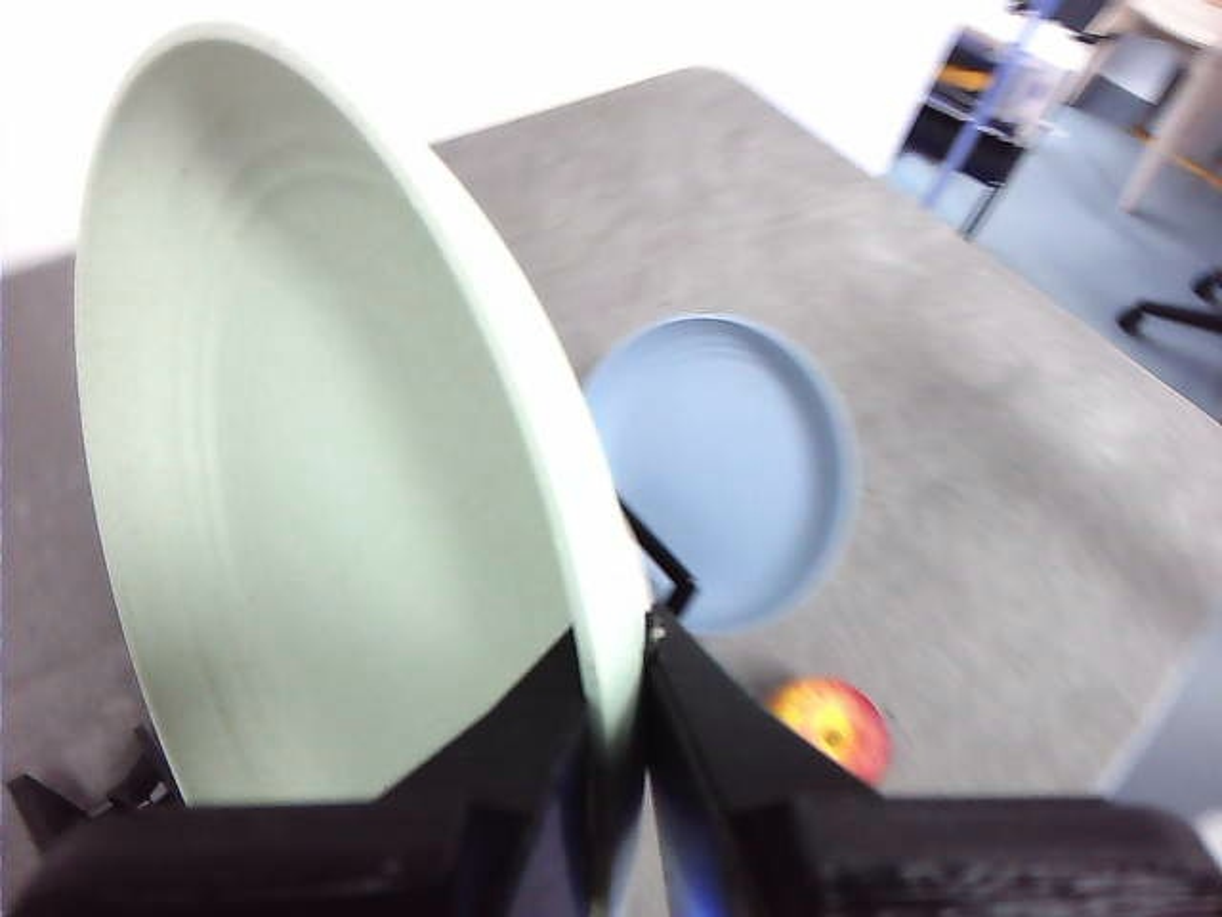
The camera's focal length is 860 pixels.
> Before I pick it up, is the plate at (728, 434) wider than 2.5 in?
Yep
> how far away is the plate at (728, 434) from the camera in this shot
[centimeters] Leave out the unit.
55.9
